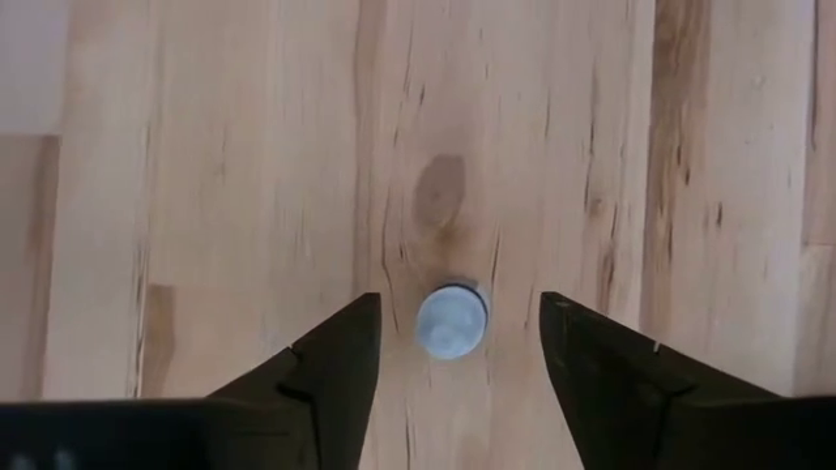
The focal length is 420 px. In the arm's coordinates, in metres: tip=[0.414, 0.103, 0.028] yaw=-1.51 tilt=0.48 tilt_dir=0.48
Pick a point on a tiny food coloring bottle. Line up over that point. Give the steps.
Tiny food coloring bottle: at (453, 320)
Spot straight below the gripper: (466, 307)
Error right in the picture ≈ -0.002 m
Error up in the picture ≈ -0.003 m
Picture right, in the arm's axes = (cos(yaw), sin(yaw)) = (cos(-1.51), sin(-1.51)) = (0.061, -0.998)
Picture up, in the arm's axes = (-sin(yaw), cos(yaw)) = (0.998, 0.061)
Move = error right * picture right + error up * picture up = -0.002 * (0.061, -0.998) + (-0.003) * (0.998, 0.061) = (-0.003, 0.002) m
New position = tip + move = (0.414, 0.103) + (-0.003, 0.002) = (0.411, 0.105) m
Distance to move = sqrt((-0.003)^2 + 0.002^2) = 0.004 m
Lined up to begin with (within 0.02 m)? 0.004 < 0.02, so yes
